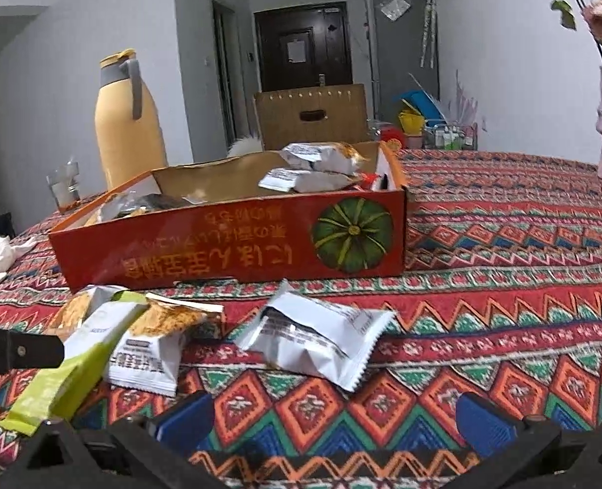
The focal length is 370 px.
Input: Determine whether point x=28, y=273 or point x=369, y=482 is closer to the camera.
Output: point x=369, y=482
Input: Distance of point x=303, y=31 from the lens?
Output: 4.245 meters
Input: Who's farther from the camera here, point x=220, y=176 or point x=396, y=77?
Output: point x=396, y=77
